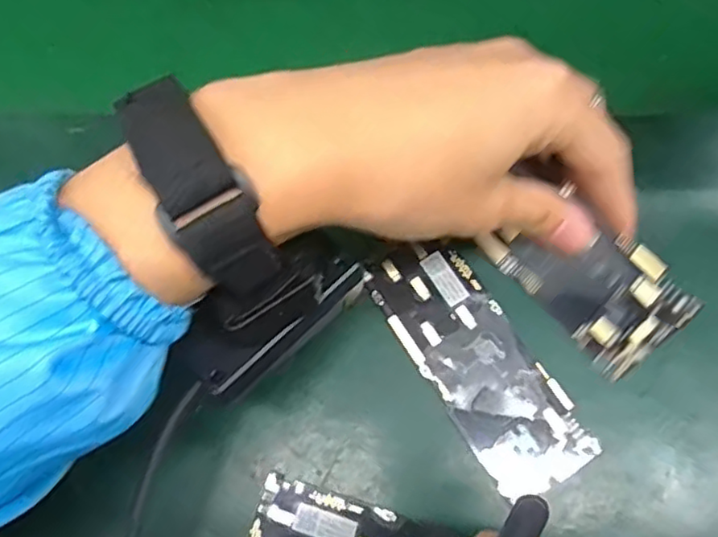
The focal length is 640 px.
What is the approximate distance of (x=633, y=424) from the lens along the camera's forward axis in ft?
0.86

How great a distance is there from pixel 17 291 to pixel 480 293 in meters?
0.18

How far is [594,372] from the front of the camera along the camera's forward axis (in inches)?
10.65

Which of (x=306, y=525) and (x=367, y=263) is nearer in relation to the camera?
(x=306, y=525)

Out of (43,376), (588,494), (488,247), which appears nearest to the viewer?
(43,376)

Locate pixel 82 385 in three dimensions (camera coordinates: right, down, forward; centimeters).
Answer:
(-7.7, 3.3, 17.7)

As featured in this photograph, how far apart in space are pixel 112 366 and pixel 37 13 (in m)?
0.30

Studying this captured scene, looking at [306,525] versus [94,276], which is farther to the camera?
[306,525]

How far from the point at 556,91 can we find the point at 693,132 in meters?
0.13

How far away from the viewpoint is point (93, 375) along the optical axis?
0.18 metres

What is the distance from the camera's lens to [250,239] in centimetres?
18.7

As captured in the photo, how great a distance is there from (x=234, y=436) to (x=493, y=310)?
125mm

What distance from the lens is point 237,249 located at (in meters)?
0.19

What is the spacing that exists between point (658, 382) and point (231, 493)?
0.18 metres

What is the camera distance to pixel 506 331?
277 mm

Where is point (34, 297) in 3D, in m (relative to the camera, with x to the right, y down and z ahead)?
(-0.088, 0.008, 0.172)

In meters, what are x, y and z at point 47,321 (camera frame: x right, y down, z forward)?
(-0.084, 0.014, 0.172)

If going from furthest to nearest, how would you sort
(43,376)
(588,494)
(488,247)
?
(488,247), (588,494), (43,376)

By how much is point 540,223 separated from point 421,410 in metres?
0.09

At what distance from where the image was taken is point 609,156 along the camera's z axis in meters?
0.24

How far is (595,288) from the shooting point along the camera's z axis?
27.1 centimetres

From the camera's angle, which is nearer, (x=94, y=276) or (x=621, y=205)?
(x=94, y=276)

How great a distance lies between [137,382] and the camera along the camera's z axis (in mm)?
200
